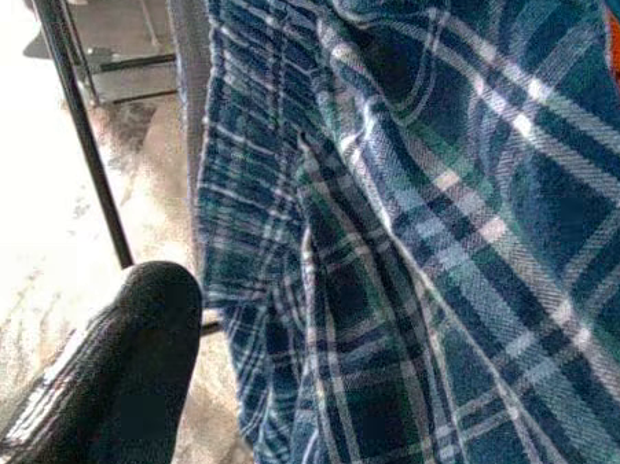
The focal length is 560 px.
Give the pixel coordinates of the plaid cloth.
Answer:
(452,279)

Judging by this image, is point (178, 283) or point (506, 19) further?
point (178, 283)

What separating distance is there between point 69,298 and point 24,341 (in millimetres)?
91

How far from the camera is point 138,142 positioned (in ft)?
3.79

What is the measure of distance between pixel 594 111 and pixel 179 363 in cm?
6.9

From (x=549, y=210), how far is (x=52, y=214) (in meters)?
1.08

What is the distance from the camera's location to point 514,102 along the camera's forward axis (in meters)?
0.07

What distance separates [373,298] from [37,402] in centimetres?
6.6

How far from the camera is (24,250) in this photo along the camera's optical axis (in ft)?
3.18

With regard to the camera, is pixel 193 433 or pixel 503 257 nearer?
pixel 503 257

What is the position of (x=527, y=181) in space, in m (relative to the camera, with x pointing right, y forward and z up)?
(0.026, 0.064, 0.006)

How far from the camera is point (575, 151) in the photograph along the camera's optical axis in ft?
0.20

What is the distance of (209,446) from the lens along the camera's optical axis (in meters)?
0.75

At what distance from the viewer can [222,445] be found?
0.76m

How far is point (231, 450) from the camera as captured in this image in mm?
750

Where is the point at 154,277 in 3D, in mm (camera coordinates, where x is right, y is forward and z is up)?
(-24, 89, -7)

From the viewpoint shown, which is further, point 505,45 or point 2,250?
point 2,250

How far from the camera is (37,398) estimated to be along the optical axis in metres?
0.06
